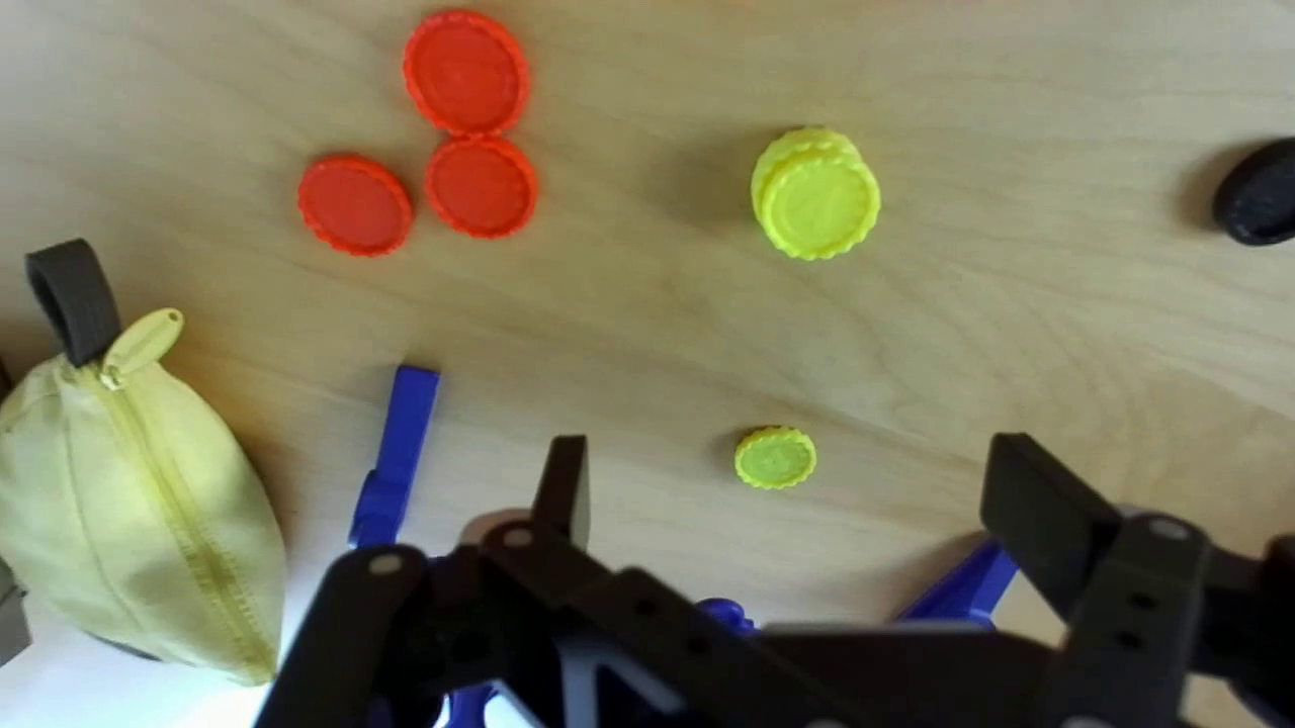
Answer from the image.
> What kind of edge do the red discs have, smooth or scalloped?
Scalloped
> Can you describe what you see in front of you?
I'm looking down at a pale wooden surface with some red and yellow bottle-cap-like discs on it, a few of the yellow ones stacked. A yellow zippered pouch with a dark loop lies on the left, and there are some blue objects near my dark gripper. Part of a black round object shows at the right edge.
> open gripper how much for the lone round yellow plastic chip at (775, 457)?
3.4 centimeters
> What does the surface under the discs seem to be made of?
Light-coloured wood
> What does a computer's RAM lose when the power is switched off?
The data stored in it
